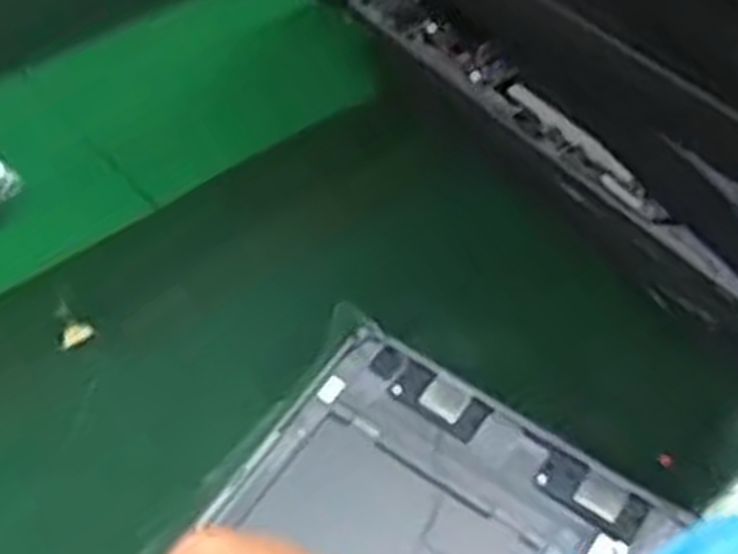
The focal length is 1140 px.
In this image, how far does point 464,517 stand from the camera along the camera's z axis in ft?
1.437

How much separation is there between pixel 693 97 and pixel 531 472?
0.167 metres

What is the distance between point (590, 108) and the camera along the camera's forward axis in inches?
21.01

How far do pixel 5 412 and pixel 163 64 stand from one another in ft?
0.703

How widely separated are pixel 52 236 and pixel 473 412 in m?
0.218

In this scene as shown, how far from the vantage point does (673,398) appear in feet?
1.664

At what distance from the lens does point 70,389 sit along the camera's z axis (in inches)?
18.79

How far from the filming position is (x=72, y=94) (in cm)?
59.2

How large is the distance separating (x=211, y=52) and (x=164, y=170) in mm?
77

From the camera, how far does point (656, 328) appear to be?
0.506m

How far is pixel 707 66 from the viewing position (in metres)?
0.453

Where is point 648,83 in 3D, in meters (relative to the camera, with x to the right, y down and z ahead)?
(0.119, -0.084, 0.493)

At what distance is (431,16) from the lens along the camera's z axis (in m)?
0.573

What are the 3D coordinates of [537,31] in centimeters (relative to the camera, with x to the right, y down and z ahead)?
(7.8, -11.5, 53.0)

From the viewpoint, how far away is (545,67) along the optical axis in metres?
0.543

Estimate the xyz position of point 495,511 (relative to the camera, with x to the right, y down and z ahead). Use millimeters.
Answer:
(46, 85, 440)
